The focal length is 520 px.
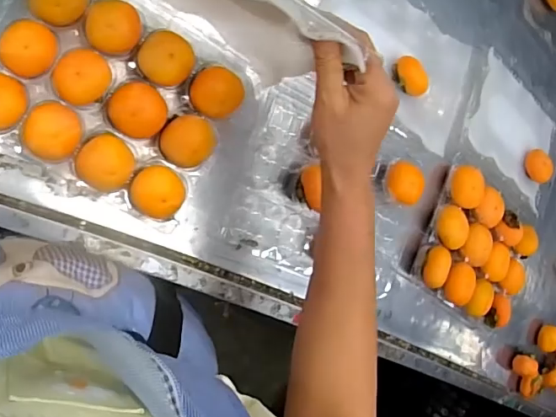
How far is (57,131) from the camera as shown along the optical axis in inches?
15.54

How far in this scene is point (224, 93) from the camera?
461mm

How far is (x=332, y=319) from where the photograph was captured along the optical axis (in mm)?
390

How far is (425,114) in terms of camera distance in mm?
595

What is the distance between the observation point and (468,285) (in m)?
0.636

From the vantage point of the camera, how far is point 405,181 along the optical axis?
562 millimetres

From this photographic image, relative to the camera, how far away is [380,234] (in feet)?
1.981

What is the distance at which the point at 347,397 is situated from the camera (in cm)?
38.2

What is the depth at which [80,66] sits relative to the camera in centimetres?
39.4

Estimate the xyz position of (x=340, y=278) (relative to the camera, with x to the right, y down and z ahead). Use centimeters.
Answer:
(4.9, 5.0, 39.3)
